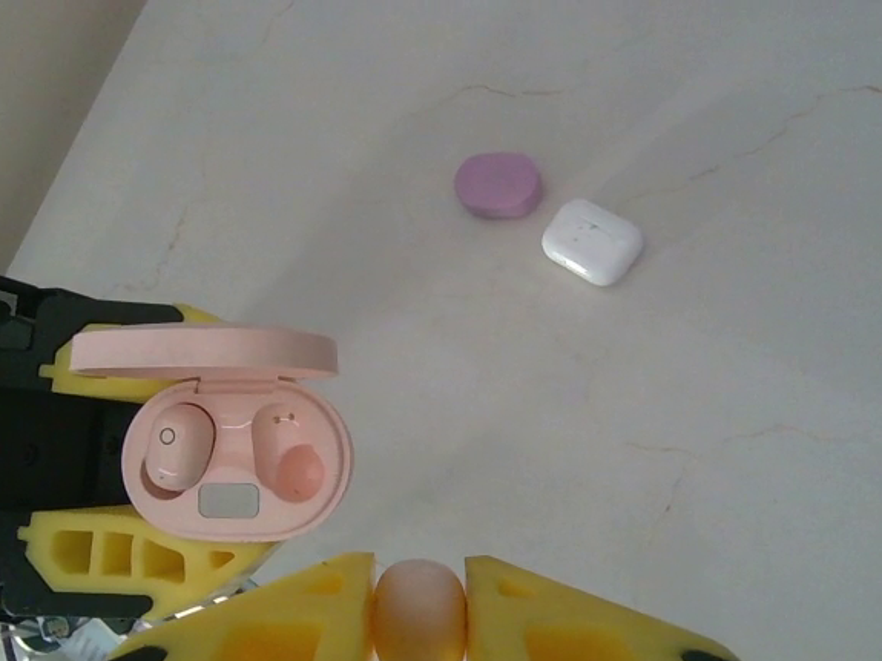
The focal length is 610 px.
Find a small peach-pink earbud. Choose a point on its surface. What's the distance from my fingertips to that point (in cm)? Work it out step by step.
Where the fingertips would meet: pixel (421, 583), depth: about 9.4 cm
Small peach-pink earbud: pixel (181, 436), depth: about 14.8 cm
Forward = object depth - fingertip depth = 14.8 - 9.4 = 5.4 cm
Right of the fingertips: about -5.8 cm
Down from the fingertips: about -1.7 cm
Total distance = sqrt(forward^2 + right^2 + down^2) = sqrt(5.4^2 + (-5.8)^2 + (-1.7)^2) = 8.1 cm
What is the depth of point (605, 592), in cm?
35.8
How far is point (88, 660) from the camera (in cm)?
49.3
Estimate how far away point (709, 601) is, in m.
0.337
